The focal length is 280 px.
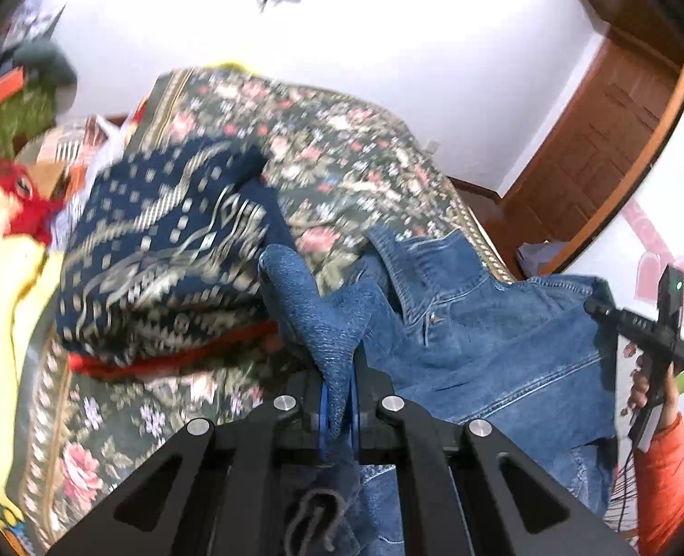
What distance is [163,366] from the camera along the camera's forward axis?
0.215 m

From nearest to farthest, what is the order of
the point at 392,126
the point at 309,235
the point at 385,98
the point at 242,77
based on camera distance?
the point at 309,235 < the point at 242,77 < the point at 392,126 < the point at 385,98

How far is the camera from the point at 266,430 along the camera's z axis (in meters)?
0.065

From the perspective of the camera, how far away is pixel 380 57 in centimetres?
103.6

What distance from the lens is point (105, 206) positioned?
0.572ft

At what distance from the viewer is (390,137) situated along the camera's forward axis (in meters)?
0.546

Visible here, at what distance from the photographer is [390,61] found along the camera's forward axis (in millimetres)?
1059

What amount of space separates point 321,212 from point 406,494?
0.357 m

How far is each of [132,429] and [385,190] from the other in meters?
0.448

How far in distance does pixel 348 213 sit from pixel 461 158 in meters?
1.727

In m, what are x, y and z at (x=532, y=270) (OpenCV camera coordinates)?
(1.100, -0.042, 1.355)

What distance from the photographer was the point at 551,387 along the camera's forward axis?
0.517ft

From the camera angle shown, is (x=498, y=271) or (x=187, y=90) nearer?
(x=187, y=90)

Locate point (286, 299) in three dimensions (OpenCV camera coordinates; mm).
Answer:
(-25, 9, 122)

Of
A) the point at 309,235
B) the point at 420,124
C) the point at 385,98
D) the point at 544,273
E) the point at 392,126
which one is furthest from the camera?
the point at 420,124

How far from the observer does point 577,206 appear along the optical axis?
52.01 inches

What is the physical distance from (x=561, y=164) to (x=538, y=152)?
0.225 m

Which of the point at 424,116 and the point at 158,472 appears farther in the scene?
the point at 424,116

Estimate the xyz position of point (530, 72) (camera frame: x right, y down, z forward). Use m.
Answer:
(1.210, -1.316, 1.111)

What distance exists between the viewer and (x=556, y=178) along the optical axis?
1449 mm

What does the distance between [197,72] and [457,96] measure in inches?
57.40

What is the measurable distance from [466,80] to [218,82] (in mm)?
1429

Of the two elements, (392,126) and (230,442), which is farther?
(392,126)
